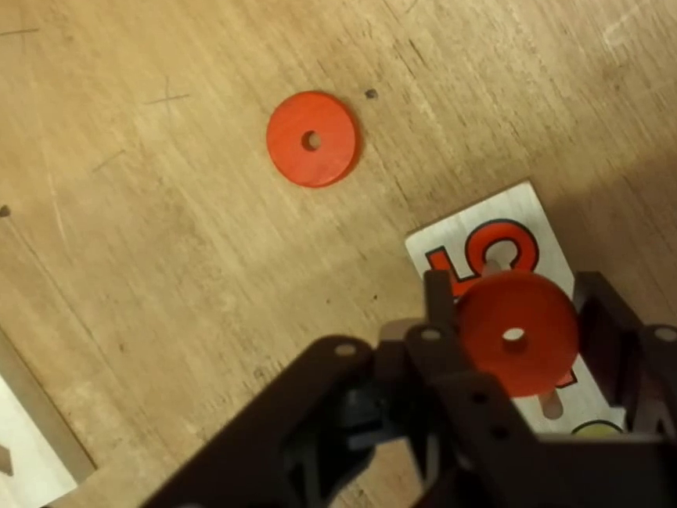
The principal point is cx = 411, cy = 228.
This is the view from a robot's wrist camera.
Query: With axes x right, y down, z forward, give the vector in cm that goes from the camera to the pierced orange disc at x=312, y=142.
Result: -3.9, -3.5, 22.8
